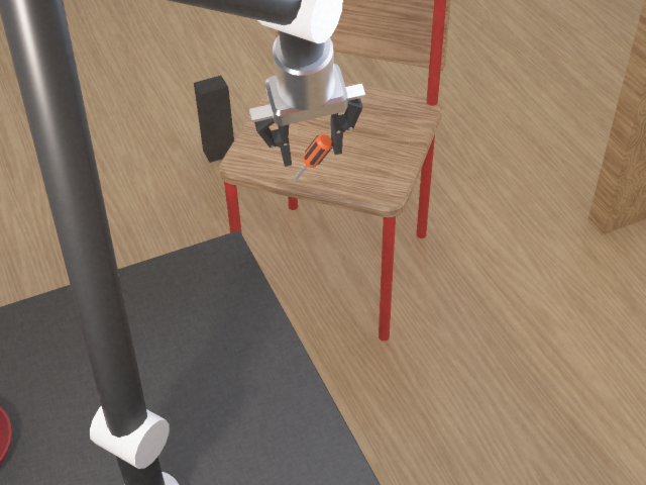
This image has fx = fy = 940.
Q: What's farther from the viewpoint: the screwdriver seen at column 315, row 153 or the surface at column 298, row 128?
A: surface at column 298, row 128
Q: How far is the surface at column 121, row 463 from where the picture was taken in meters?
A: 1.0
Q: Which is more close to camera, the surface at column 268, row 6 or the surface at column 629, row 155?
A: surface at column 268, row 6
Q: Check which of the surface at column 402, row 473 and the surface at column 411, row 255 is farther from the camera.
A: surface at column 411, row 255
